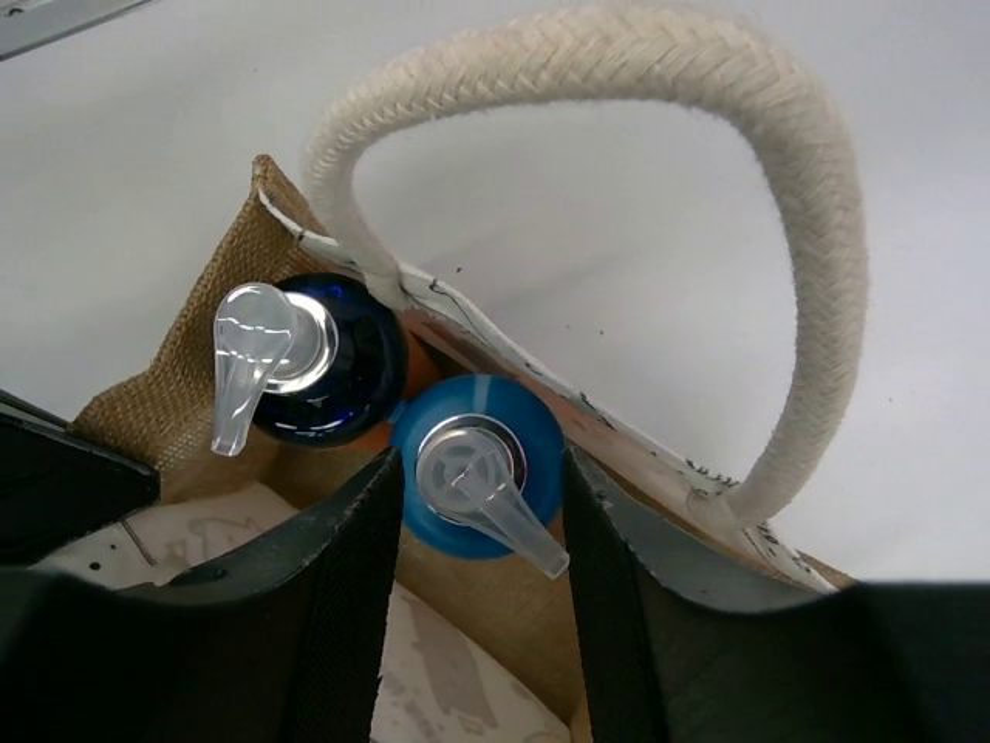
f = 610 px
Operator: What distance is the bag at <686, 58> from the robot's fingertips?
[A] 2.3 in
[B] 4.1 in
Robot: [B]
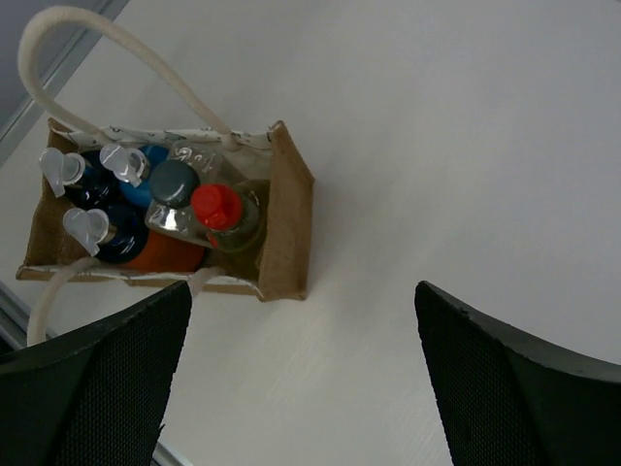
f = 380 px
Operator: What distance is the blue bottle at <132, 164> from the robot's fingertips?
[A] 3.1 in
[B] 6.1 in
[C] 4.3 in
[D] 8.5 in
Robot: [D]
